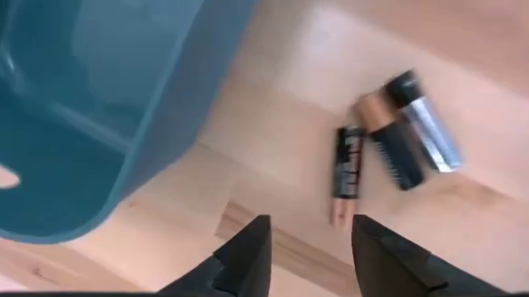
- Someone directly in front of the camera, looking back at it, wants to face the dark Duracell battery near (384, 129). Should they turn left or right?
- left
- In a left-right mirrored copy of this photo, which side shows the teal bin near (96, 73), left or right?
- right
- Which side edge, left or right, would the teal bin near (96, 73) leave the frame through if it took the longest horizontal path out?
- right
